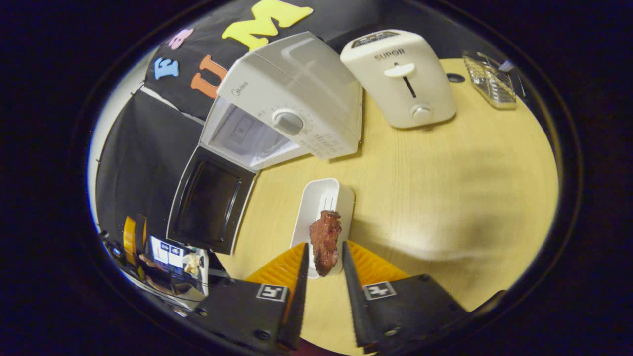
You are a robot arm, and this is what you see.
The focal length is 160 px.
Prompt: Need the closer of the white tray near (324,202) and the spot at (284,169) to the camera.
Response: white tray near (324,202)

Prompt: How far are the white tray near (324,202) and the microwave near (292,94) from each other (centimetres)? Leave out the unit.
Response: 19.1

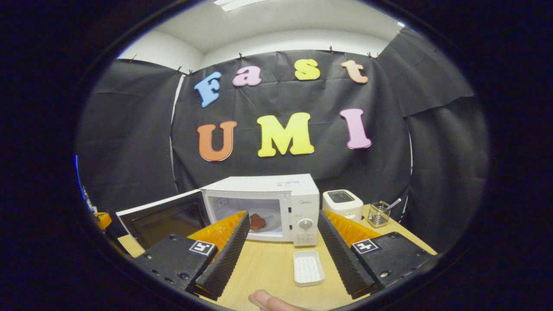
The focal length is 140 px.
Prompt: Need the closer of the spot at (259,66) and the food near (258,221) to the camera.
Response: food near (258,221)

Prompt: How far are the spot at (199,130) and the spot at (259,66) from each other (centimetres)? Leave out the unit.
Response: 76.7

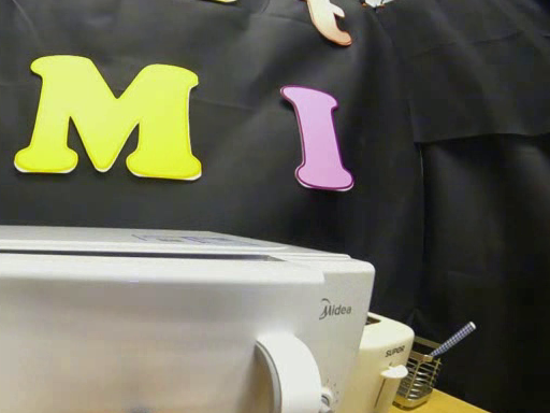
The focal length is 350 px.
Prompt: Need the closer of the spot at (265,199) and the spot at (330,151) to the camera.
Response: spot at (265,199)

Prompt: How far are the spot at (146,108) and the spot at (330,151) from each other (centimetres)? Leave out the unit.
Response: 42.0

